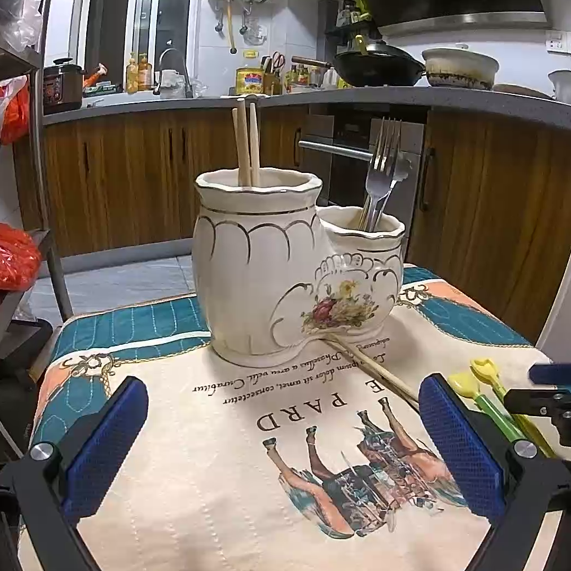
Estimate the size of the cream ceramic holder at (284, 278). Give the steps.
True size: about 13.9 cm
Edges: (293, 357), (301, 172)
Apparent size = sqrt((301 - 293)^2 + (357 - 172)^2) = 185 px
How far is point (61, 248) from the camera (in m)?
1.396
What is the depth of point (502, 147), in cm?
49.2
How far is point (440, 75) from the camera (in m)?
0.765
